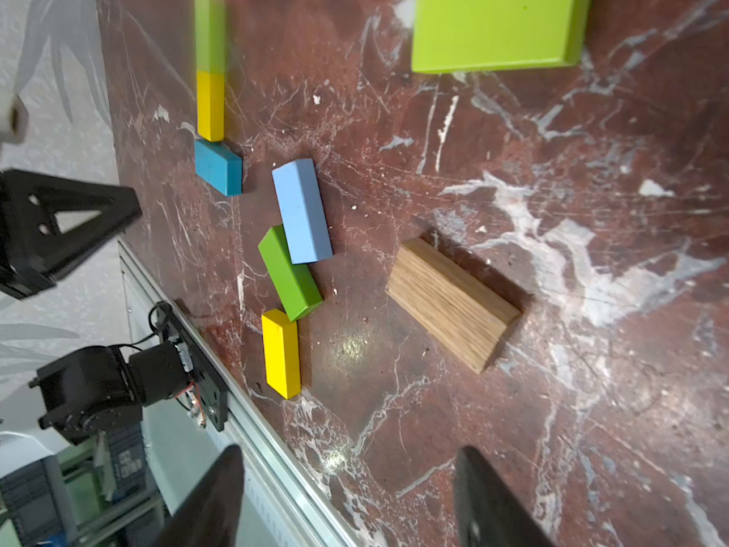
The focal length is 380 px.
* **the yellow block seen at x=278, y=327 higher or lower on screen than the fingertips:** Higher.
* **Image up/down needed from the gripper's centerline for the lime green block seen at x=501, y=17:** Up.
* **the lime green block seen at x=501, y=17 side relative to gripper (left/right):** Right.
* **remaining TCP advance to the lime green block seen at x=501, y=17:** 8.9 cm.
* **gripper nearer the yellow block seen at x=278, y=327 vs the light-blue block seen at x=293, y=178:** The light-blue block.
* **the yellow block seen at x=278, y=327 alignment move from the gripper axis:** Left: 5.5 cm, down: 9.8 cm.
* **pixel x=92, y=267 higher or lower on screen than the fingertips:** Higher.
